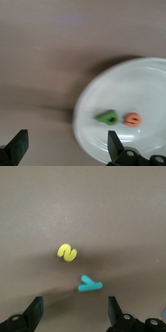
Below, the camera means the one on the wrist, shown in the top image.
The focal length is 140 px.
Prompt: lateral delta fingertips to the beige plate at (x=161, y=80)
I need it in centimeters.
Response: right: 13.3 cm

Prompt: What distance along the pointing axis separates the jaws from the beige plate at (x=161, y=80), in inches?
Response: 1.5 in

